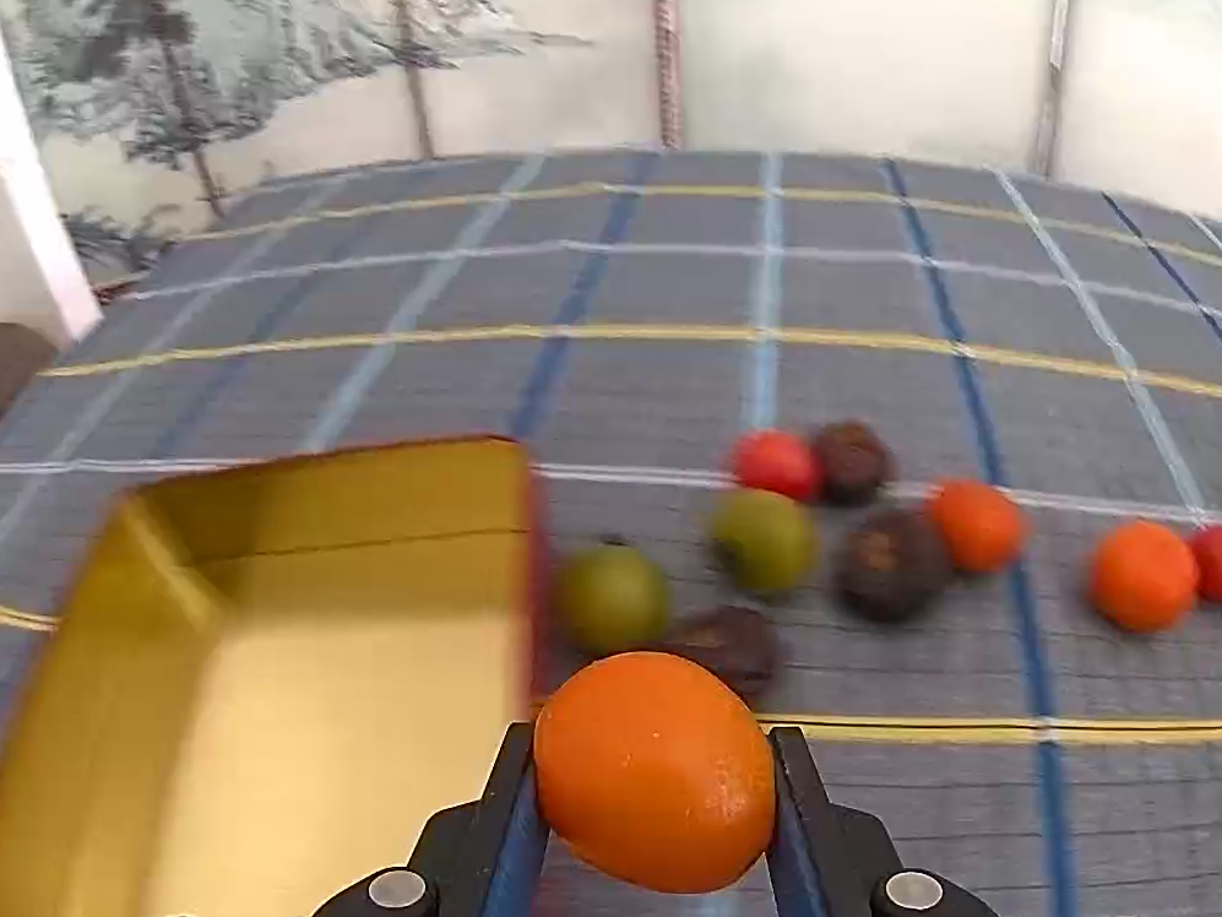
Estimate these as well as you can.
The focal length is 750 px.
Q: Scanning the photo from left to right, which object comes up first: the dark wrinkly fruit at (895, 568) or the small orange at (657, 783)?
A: The small orange.
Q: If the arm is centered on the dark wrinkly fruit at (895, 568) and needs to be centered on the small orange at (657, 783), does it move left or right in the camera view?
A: Left.
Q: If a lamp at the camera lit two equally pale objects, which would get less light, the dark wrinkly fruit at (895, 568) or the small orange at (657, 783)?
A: The dark wrinkly fruit.
